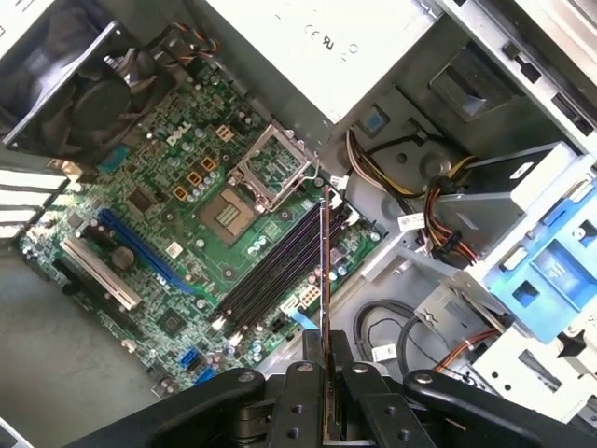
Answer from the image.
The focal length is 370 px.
If this photo were mirrored by mistake, on which side of the blue drive cage at pixel (546,291) would the square processor socket at pixel (227,214) appear, left or right? Answer: right
Suppose we store range-from-camera for the blue drive cage at pixel (546,291) and the square processor socket at pixel (227,214). Which gets the maximum of the two ranges, the square processor socket at pixel (227,214) or the blue drive cage at pixel (546,291)? Answer: the square processor socket
Which way does the square processor socket at pixel (227,214) slide in the picture if it's pulled toward the blue drive cage at pixel (546,291), left or right? Answer: right
